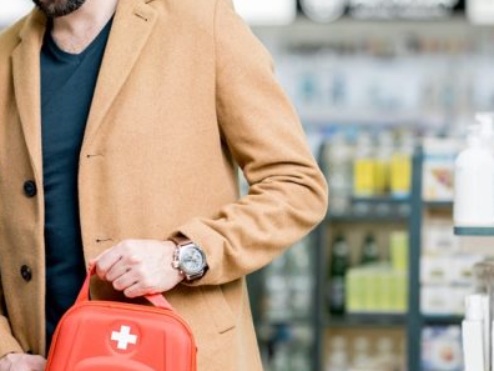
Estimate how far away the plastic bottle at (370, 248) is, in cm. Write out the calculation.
Opposite edges: (371, 231), (366, 265)
Real span ≈ 17.0 cm
Span in pixels = √((371 − 366)² + (265 − 231)²) = 34 px
Focal length ≈ 1270 px
Distance = focal length × real span ÷ span in pixels = 1270 × 17.0 ÷ 34 = 635.0 cm
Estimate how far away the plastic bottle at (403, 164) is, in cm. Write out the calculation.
Opposite edges: (405, 131), (397, 196)
Real span ≈ 31.3 cm
Span in pixels = √((405 − 397)² + (196 − 131)²) = 65 px
Distance = focal length × real span ÷ span in pixels = 1270 × 31.3 ÷ 65 = 611.6 cm
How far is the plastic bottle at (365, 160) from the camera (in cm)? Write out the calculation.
Opposite edges: (364, 132), (364, 197)
Real span ≈ 30.9 cm
Span in pixels = 197 − 132 = 65 px
Distance = focal length × real span ÷ span in pixels = 1270 × 30.9 ÷ 65 = 603.7 cm
